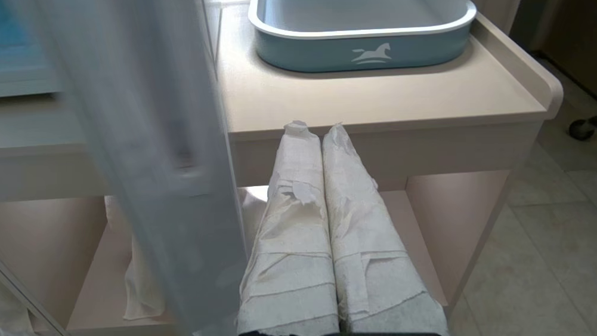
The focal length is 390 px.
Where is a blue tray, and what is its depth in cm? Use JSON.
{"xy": [362, 15], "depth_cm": 72.6}
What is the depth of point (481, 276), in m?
1.30
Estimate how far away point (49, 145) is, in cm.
47.5
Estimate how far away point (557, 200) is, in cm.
152.6
